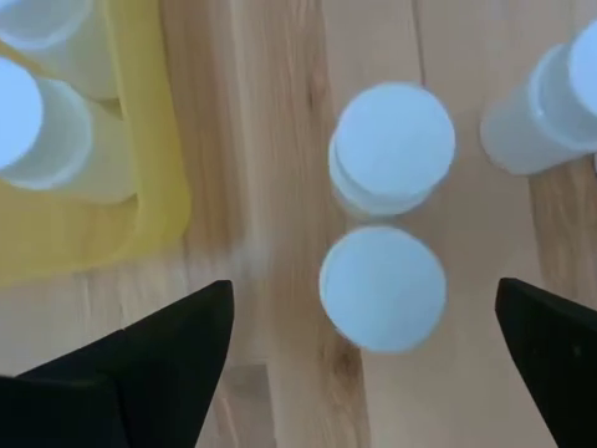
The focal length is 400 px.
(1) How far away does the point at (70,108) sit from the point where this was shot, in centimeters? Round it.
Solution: It's about 14 cm away.
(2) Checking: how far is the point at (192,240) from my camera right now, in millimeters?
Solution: Approximately 194 mm.
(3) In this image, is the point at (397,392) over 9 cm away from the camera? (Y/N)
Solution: Y.
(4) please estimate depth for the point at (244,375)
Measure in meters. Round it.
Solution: 0.19 m from the camera.
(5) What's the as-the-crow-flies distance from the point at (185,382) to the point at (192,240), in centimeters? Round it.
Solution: It comes to 12 cm.
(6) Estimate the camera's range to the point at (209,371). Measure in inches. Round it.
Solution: Somewhere near 4 in.
